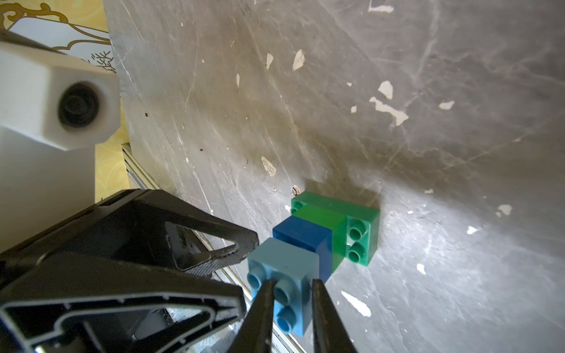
The difference in camera distance, point (345, 307) minus point (412, 90), is 70 mm.
The estimated depth of point (296, 136) from the camera is 166 mm.
The actual distance between point (412, 90) and point (105, 43) is close to 550 mm.
distance from point (220, 204) to point (296, 136) is roughly 162 mm
The image puts point (105, 43) at a depth of 390 mm.
